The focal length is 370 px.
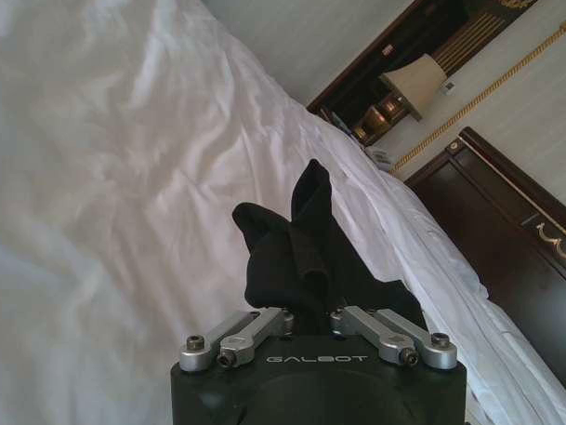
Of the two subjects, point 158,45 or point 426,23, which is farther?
point 426,23

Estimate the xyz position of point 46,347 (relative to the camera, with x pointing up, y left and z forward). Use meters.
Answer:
(-0.082, 0.143, 0.220)

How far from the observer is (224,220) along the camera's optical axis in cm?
46.4

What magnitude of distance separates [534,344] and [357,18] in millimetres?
3054

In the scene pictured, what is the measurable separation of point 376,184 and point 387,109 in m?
1.525

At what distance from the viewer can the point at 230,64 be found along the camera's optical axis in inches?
42.46

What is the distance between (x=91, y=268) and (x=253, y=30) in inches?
137.84

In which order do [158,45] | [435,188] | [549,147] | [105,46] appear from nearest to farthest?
[105,46] → [158,45] → [549,147] → [435,188]

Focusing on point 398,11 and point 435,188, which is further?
point 398,11

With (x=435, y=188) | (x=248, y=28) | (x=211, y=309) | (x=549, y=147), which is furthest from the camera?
(x=248, y=28)

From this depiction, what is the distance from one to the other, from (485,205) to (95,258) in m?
2.207

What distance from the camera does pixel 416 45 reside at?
353.1 centimetres

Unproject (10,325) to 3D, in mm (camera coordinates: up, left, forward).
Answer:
(-66, 159, 213)

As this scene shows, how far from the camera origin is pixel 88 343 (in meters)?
0.239

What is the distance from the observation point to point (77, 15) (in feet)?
1.692

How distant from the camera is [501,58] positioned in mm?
2456

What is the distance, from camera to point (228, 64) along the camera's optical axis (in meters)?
1.027

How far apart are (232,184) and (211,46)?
62.9 centimetres

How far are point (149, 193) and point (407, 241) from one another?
90.3 centimetres

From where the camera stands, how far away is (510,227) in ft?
6.329

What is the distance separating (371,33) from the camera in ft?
11.701

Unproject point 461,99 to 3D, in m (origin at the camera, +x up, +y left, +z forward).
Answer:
(0.787, -1.238, 2.541)

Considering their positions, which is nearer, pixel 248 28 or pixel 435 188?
pixel 435 188
